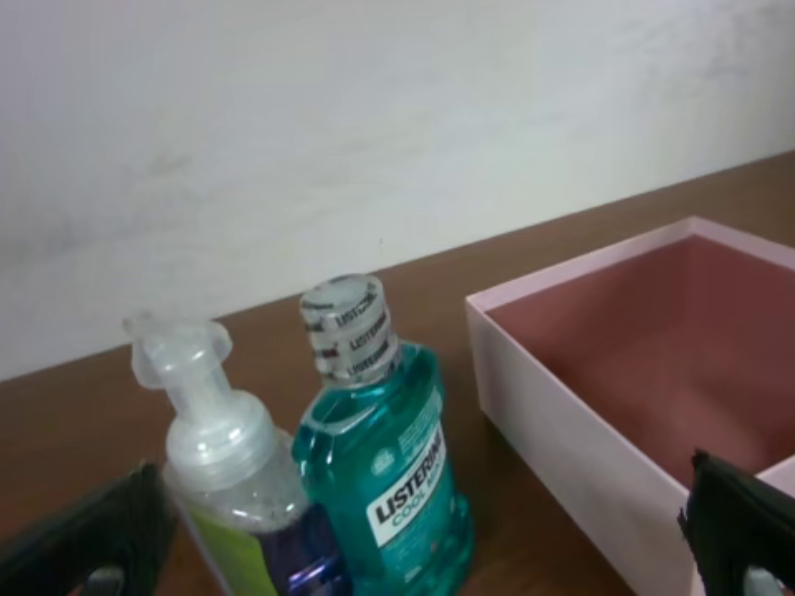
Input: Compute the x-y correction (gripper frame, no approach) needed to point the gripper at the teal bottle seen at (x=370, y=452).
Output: Left 2.2 cm, down 6.7 cm.
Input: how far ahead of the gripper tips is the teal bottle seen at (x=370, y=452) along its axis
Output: 8.3 cm.
